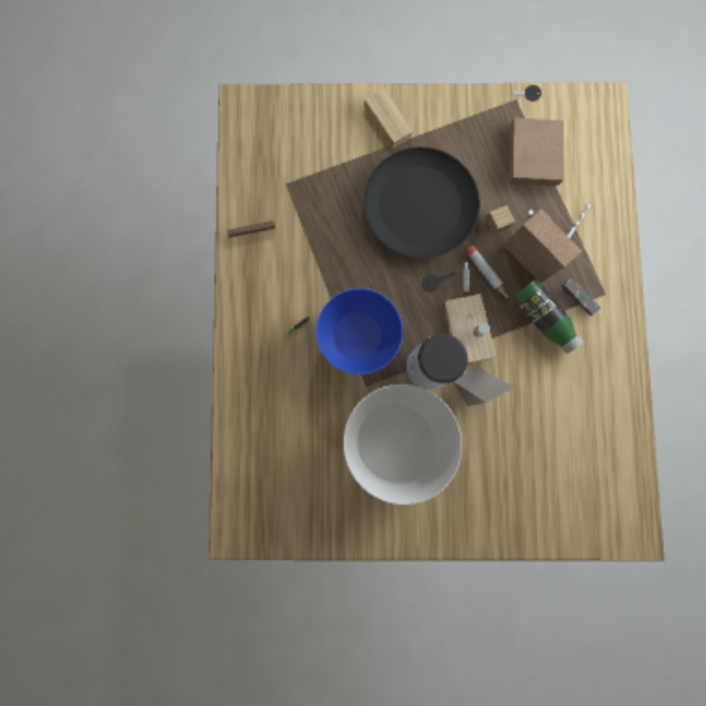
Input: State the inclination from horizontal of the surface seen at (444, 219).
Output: ~0°
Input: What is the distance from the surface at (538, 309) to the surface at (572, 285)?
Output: ~8.0 centimeters
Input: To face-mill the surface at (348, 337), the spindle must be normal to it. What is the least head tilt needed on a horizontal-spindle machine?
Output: ~90°
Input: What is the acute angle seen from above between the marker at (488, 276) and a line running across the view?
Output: ~54°
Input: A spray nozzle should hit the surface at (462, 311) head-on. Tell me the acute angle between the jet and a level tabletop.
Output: ~88°
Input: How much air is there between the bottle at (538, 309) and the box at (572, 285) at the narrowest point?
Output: ~3.2 centimeters
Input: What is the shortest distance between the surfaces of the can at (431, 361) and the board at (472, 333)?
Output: ~1.0 centimeters
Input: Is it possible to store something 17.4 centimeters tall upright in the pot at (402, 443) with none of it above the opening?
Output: No
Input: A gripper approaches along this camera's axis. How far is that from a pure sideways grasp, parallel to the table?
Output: ~83°
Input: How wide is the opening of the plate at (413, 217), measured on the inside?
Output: ~17.1 centimeters
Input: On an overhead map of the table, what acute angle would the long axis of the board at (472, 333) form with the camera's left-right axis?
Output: ~78°
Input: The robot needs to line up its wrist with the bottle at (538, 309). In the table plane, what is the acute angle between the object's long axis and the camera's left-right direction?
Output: ~52°
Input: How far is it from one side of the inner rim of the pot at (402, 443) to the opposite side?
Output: ~15.6 centimeters
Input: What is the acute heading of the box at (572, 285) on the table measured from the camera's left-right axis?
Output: ~47°
